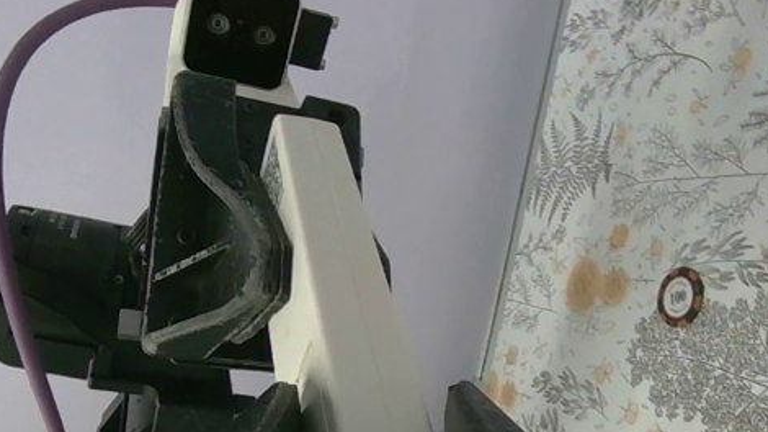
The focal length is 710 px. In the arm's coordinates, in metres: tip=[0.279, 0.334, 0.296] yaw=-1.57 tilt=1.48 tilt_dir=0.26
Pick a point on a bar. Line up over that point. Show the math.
Bar: at (357, 401)
Where the gripper would land: right of the picture
Offset right in the picture ≈ 0.015 m, after correcting for the viewing angle (in raw pixels, the point is left of the landing spot)
Offset up in the picture ≈ -0.006 m
Picture right, in the arm's axes = (cos(yaw), sin(yaw)) = (cos(-1.57), sin(-1.57)) = (0.001, -1.000)
Picture up, in the arm's axes = (-sin(yaw), cos(yaw)) = (1.000, 0.001)
Move = offset right × picture right + offset up × picture up = 0.015 × (0.001, -1.000) + (-0.006) × (1.000, 0.001) = (-0.006, -0.015) m
Target = tip + move = (0.279, 0.334) + (-0.006, -0.015) = (0.273, 0.319) m
Distance to move = √((-0.006)² + (-0.015)²) = 0.016 m
Lined up before the move (within 0.02 m)? 0.016 < 0.02, so yes
